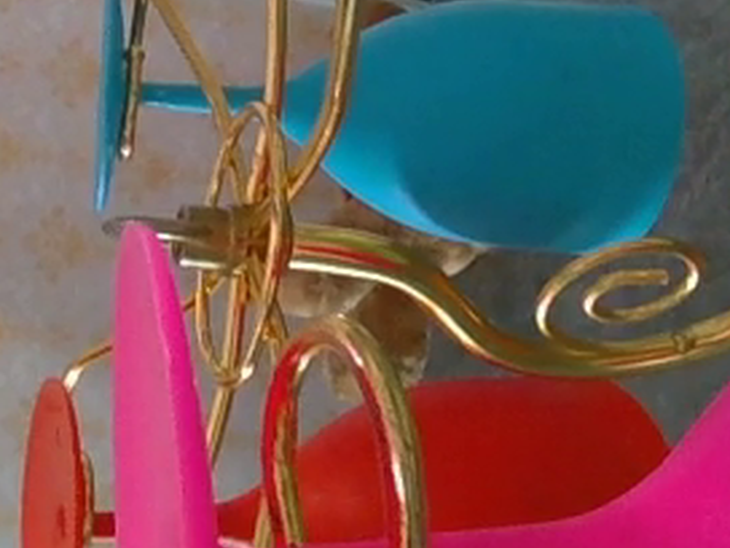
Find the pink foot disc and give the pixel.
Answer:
[162,441]

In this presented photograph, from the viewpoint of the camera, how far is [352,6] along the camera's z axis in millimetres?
140

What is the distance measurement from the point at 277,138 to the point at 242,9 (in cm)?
72.3

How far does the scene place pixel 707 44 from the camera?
571 mm

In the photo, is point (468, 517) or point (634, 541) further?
point (468, 517)

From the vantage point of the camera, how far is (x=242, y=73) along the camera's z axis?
2.919ft

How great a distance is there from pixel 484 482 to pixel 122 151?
134mm

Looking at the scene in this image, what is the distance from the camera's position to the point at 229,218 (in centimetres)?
20.6

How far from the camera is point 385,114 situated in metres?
0.31

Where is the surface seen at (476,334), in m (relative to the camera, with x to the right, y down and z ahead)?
(0.025, 0.014, 0.248)

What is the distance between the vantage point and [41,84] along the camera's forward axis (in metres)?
0.82

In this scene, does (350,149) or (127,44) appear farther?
(350,149)

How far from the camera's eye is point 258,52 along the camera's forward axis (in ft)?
2.94

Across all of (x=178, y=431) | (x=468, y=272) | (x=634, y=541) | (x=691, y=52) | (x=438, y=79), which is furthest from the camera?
(x=468, y=272)

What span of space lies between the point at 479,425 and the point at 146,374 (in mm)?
198

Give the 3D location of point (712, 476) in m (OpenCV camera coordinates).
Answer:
(0.039, 0.023, 0.126)

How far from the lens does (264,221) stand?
205 mm

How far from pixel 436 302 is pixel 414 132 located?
92 millimetres
